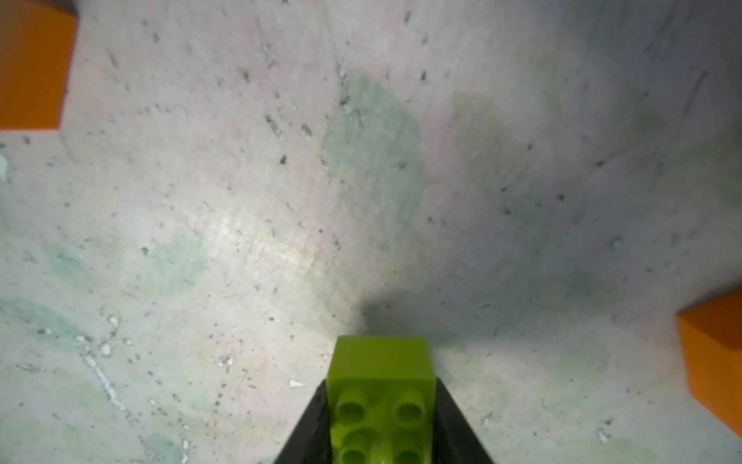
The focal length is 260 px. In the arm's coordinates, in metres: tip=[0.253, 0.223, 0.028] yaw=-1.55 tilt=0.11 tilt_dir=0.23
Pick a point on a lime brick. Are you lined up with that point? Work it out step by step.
Lime brick: at (382, 397)
Spot straight below the gripper: (376, 388)
Gap right in the picture ≈ 0.002 m
Gap up in the picture ≈ 0.011 m, ignoring height (the point only appears below the landing spot because of the viewpoint)
Picture right, in the arm's axes = (cos(yaw), sin(yaw)) = (cos(-1.55), sin(-1.55)) = (0.021, -1.000)
Picture up, in the arm's axes = (-sin(yaw), cos(yaw)) = (1.000, 0.021)
Move = gap right · picture right + gap up · picture up = 0.002 · (0.021, -1.000) + 0.011 · (1.000, 0.021) = (0.011, -0.002) m
Goal = tip + move = (0.253, 0.223) + (0.011, -0.002) = (0.264, 0.221) m
Distance to move = √(0.011² + (-0.002)²) = 0.011 m
Lined up (within 0.02 m)? 0.011 < 0.02, so yes
